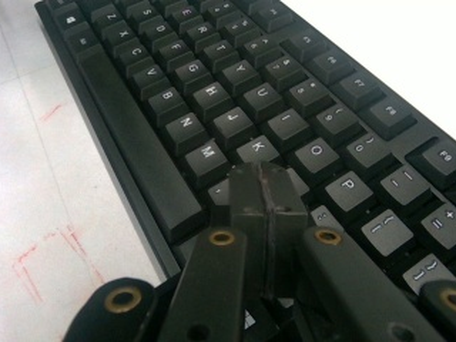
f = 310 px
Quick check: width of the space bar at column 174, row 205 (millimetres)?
17 millimetres, roughly.
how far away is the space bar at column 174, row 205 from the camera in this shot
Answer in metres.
About 0.119 metres from the camera.
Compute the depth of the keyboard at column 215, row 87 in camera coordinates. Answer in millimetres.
Roughly 146 millimetres.
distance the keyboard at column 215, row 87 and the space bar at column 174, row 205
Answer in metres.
Looks like 0.061 metres.
